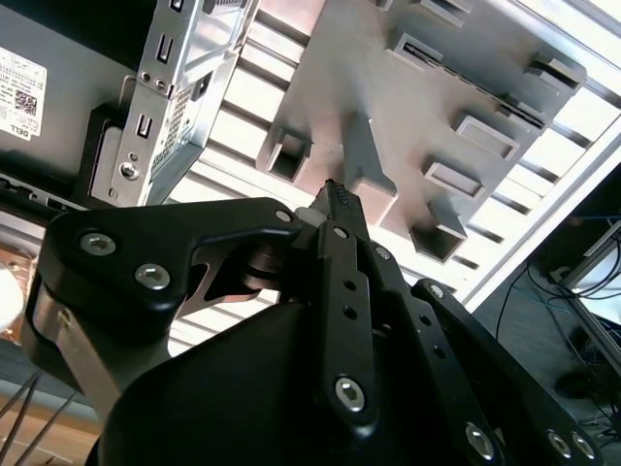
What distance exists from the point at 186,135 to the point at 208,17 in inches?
6.36

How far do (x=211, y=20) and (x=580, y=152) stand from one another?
1.134ft

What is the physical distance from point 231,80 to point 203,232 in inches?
10.75

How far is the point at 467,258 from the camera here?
42.1 cm

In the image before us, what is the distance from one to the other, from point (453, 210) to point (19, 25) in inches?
13.92

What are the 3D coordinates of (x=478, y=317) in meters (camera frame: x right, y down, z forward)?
(0.675, 0.351, 1.524)

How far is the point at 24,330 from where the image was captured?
89mm

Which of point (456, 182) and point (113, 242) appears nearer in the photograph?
point (113, 242)

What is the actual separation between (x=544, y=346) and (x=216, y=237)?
6.175ft

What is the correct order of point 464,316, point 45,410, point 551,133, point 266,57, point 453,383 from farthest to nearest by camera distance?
1. point 45,410
2. point 551,133
3. point 266,57
4. point 464,316
5. point 453,383

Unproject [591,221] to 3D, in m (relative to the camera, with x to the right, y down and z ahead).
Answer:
(0.921, -0.026, 1.241)

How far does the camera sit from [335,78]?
323 mm

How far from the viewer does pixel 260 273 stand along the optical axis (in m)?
0.11

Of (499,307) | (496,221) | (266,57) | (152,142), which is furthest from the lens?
(499,307)

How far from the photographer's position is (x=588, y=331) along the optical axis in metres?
1.21

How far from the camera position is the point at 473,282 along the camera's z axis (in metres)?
0.44

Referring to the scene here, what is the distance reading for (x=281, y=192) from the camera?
388 millimetres

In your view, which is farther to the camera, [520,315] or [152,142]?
[520,315]

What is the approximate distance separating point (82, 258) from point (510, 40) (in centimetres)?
34.3

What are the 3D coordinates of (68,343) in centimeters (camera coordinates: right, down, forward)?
(-4.9, 2.3, 7.8)

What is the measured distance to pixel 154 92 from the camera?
0.17 m

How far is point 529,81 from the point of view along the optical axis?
31.6 centimetres

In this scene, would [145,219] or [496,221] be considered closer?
[145,219]
